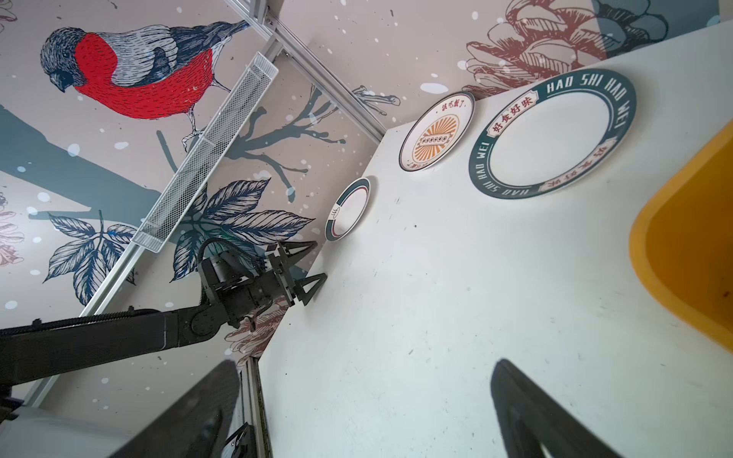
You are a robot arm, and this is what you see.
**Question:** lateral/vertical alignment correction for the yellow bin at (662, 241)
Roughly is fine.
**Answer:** That's 0.19 m to the right and 0.01 m up.

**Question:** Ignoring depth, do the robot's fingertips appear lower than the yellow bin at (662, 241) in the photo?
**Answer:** Yes.

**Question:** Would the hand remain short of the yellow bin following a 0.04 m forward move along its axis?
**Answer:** yes

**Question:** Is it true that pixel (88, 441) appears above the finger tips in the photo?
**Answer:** No.

